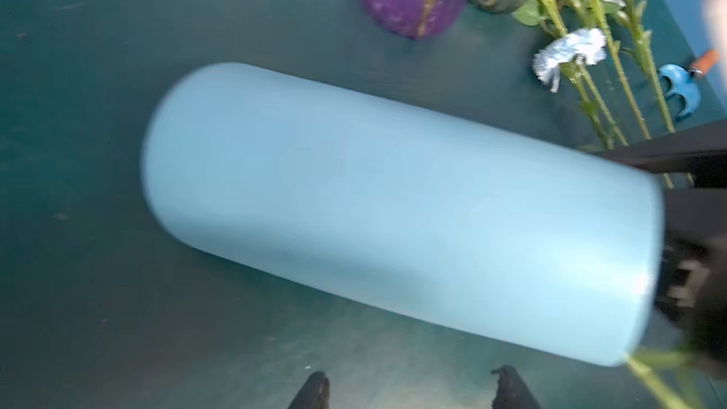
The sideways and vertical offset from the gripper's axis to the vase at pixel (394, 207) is 0.3 in to the left and 0.6 in up.
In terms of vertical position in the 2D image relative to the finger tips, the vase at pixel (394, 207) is further up.
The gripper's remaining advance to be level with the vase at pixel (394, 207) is 1.9 in.
